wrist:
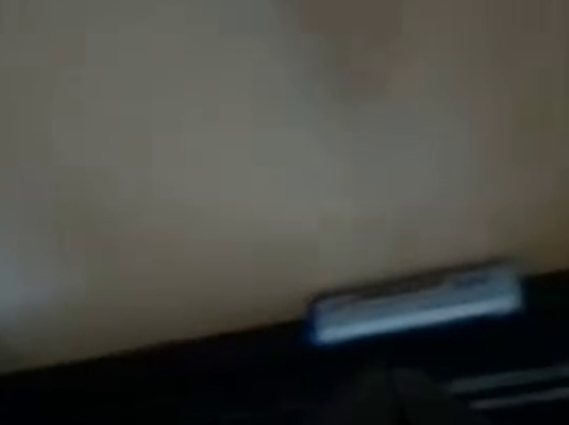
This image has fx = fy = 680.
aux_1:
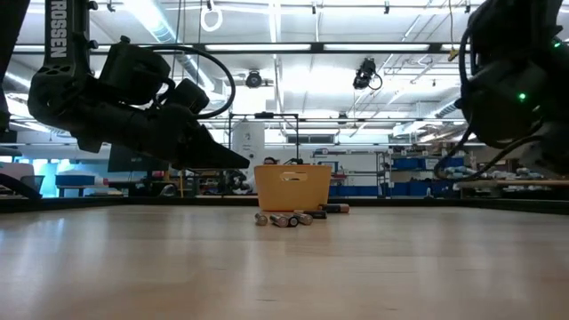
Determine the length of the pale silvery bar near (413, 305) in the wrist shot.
Around 1.7 in
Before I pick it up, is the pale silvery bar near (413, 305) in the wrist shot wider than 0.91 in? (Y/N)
N
